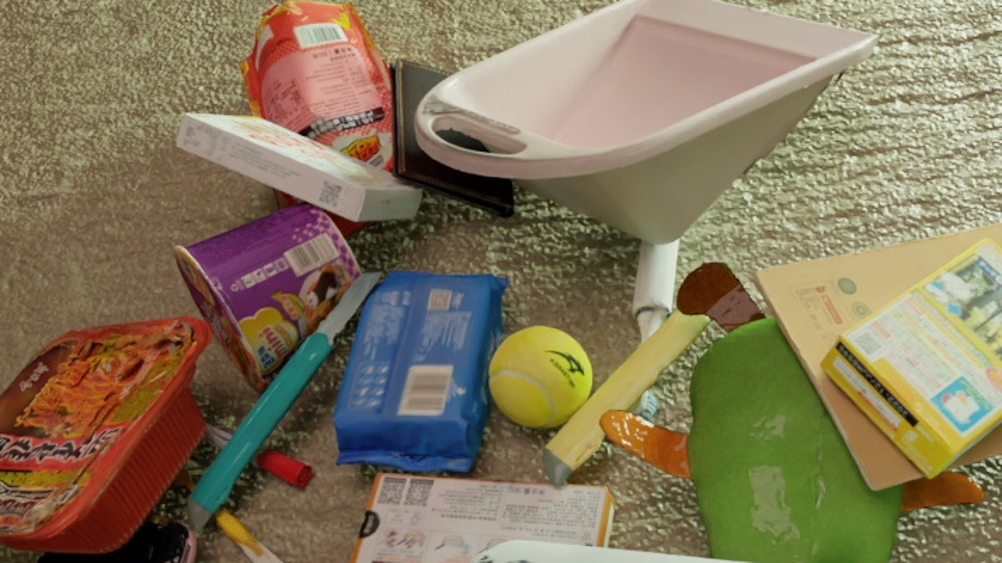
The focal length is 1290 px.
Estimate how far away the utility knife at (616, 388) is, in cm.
80.3
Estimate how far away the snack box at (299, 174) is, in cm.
91.2
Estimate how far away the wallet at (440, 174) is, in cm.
95.2
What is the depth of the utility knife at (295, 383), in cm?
84.5
